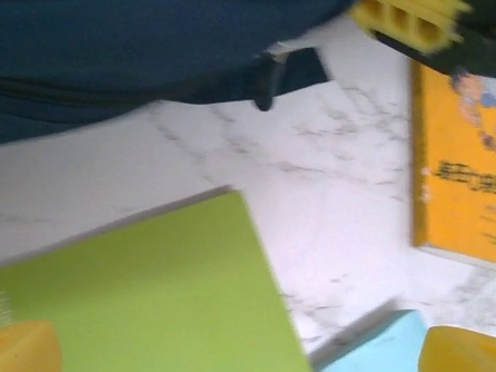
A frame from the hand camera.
State whether the notebook at (137, 334) appears left or right of the gripper.
[A] right [B] left
-> [B] left
How far must I push the gripper forward so the fingertips line up with the notebook at (137, 334)?
[A] 0.128 meters [B] 0.075 meters
-> [B] 0.075 meters
